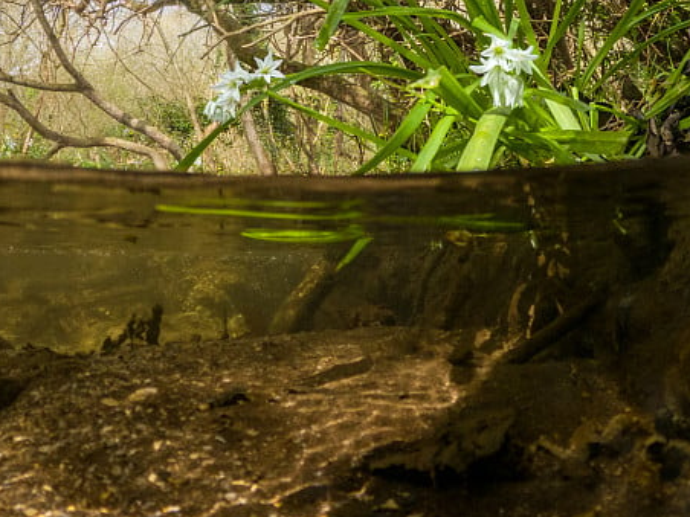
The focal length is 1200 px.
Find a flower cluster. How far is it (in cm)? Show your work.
Position in the image: (240, 86)
Endpoints: (205, 115), (278, 58)
Span in the image = √((278 − 205)² + (115 − 58)²) = 93 px
Real span ≈ 5.0 cm
Distance = focal length × real span ÷ span in the image = 1200 × 5.0 ÷ 93 = 64.5 cm
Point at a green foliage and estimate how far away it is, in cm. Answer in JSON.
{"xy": [502, 31], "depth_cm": 73.5}
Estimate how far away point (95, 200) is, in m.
0.548
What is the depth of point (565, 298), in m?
0.517
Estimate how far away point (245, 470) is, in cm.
47.2
